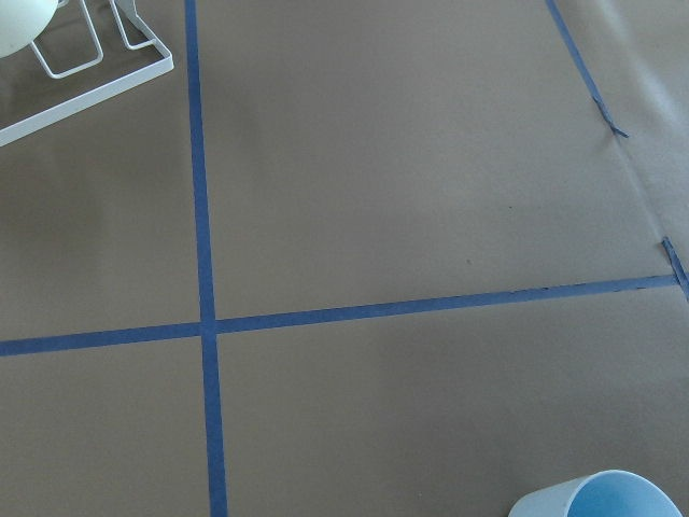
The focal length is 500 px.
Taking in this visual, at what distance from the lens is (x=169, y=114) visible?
41.2 cm

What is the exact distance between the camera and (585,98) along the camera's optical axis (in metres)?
0.51

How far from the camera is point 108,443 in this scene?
303mm

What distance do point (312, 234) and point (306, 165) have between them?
0.07m

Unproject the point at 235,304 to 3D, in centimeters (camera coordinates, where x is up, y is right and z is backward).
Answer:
(-3.0, -7.8, -35.4)

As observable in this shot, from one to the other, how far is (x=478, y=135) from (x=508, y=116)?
4.4 centimetres

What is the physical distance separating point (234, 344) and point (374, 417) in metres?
0.11

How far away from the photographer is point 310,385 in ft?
1.11

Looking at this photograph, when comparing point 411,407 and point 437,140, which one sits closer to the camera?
point 411,407

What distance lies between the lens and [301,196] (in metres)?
0.40

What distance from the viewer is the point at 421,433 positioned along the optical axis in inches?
13.35

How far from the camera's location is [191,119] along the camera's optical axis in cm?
41.5

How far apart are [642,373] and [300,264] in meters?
0.28

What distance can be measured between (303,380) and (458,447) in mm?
114

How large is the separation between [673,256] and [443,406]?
0.870 feet

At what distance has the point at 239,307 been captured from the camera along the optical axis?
354 millimetres

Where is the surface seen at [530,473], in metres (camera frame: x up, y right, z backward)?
(-0.145, 0.126, -0.341)

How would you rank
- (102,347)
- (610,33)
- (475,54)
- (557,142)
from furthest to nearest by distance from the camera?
(610,33) → (475,54) → (557,142) → (102,347)

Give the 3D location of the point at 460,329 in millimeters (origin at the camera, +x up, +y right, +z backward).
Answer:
(-51, 87, -377)

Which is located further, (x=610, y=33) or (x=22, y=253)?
(x=610, y=33)

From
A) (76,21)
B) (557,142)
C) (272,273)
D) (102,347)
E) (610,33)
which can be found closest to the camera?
(102,347)

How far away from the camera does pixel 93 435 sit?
0.30m

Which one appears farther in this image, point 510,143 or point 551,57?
point 551,57
